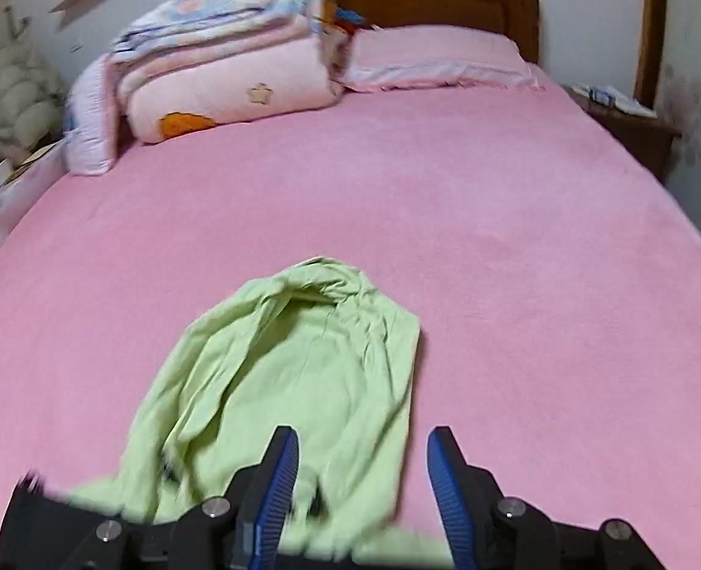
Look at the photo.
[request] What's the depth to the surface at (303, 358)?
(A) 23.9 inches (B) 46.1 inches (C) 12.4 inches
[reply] (C)
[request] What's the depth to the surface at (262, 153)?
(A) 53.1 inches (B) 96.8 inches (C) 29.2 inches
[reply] (C)
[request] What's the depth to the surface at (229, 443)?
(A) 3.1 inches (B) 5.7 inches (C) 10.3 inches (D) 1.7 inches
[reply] (C)
